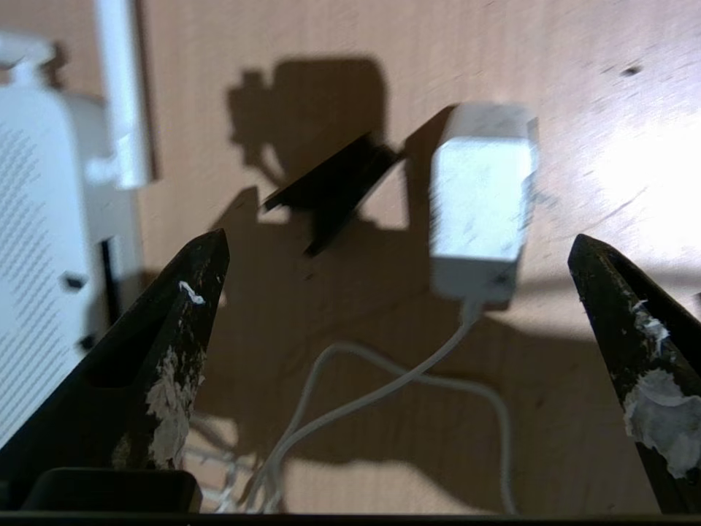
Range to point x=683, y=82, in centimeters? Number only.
18.6
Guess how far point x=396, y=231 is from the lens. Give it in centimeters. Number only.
23.1
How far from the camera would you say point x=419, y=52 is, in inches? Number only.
8.3
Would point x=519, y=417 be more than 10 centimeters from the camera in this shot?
Yes.
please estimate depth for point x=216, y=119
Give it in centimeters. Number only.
24.0
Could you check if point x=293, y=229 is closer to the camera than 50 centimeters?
Yes.
